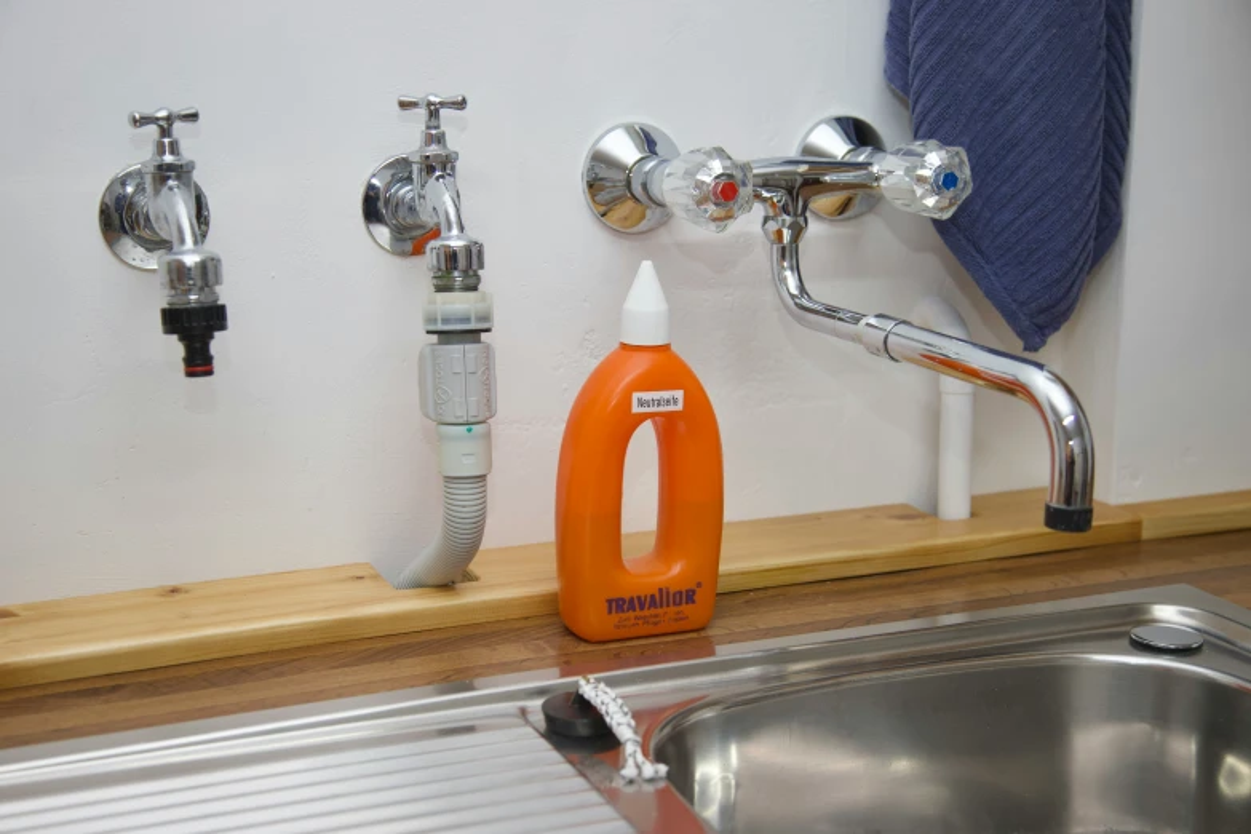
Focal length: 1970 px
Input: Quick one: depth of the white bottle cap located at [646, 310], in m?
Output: It's roughly 1.199 m from the lens.
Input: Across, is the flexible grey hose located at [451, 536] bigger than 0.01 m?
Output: yes
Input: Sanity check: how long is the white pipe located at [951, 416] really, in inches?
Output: Maybe 6.3 in.
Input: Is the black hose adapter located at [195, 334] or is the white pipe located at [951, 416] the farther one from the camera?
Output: The white pipe, it's more distant.
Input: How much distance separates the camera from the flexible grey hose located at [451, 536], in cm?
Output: Somewhere near 122.7 cm.
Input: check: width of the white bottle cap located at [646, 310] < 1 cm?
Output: no
